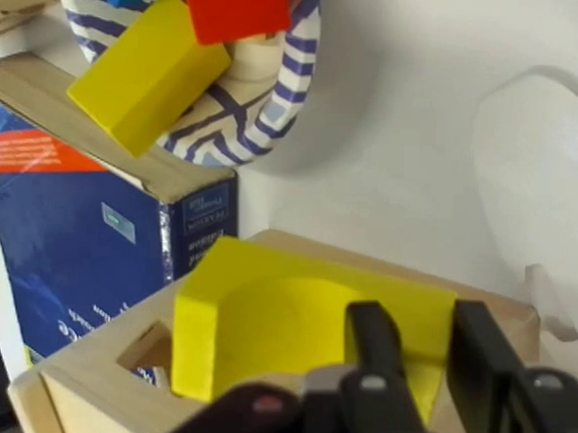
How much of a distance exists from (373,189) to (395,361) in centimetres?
16.4

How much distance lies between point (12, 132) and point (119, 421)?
0.750ft

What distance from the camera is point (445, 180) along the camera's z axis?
0.271 m

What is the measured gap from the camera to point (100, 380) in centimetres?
26.3

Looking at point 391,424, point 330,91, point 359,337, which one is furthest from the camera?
point 330,91

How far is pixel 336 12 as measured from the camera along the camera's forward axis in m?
0.275

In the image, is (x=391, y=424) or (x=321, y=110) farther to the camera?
(x=321, y=110)

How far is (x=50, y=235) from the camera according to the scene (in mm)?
442

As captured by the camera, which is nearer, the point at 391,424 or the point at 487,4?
the point at 391,424

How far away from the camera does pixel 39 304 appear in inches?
19.76

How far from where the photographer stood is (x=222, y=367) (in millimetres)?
174

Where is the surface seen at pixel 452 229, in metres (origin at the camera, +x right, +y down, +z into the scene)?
(0.060, 0.005, 0.276)

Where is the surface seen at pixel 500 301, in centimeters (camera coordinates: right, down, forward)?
(7.6, 3.1, 26.8)

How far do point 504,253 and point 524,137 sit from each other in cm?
4.4

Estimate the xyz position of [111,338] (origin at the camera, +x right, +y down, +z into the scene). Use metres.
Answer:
(-0.069, 0.048, 0.287)

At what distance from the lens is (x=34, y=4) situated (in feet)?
1.180

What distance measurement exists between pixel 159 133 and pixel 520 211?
15.5cm

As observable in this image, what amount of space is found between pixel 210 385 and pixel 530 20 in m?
0.143

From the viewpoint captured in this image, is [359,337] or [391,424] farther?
[359,337]

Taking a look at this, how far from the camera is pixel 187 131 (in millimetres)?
324

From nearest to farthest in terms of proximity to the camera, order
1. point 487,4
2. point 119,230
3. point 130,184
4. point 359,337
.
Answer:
point 359,337 < point 487,4 < point 130,184 < point 119,230

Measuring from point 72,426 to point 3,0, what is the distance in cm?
18.5

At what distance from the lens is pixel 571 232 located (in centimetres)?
23.9
